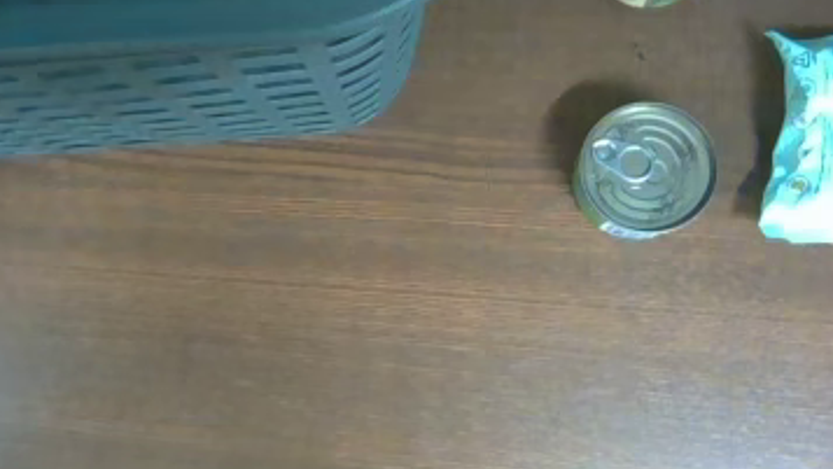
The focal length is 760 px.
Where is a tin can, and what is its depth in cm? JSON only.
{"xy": [645, 169], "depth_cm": 43.0}
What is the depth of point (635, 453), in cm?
44.1
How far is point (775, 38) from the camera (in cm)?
43.8
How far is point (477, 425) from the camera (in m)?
0.45
